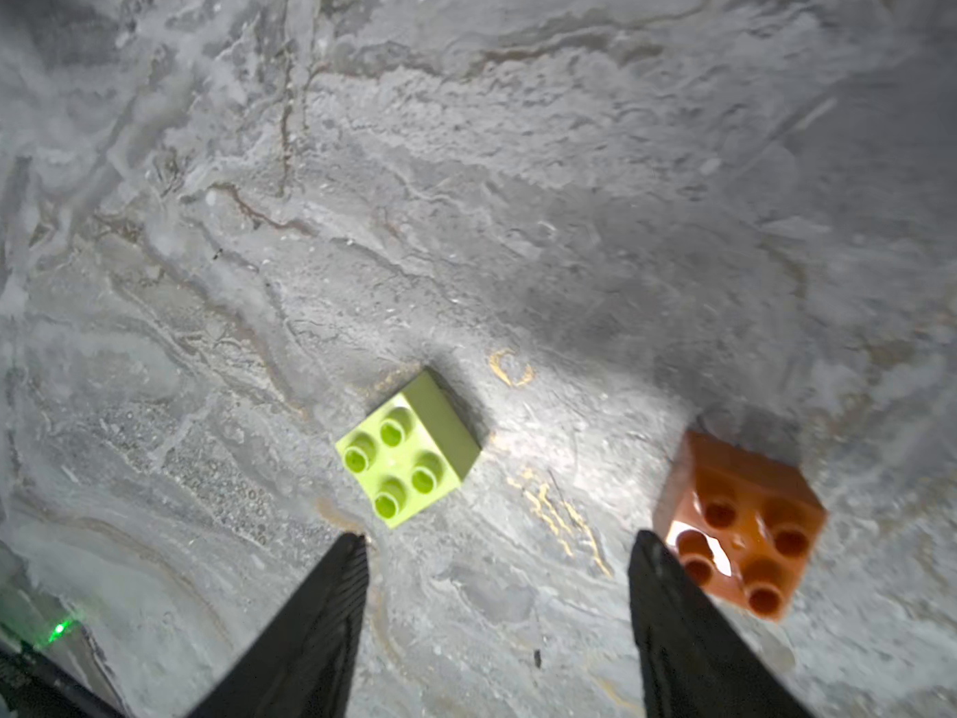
From the camera's view, is it untrue that the lime green brick near x=407, y=453 is not to the right of the orange brick near x=741, y=513? No
Sliding the lime green brick near x=407, y=453 away from the orange brick near x=741, y=513? Push it right or left, as the camera sees it? Left
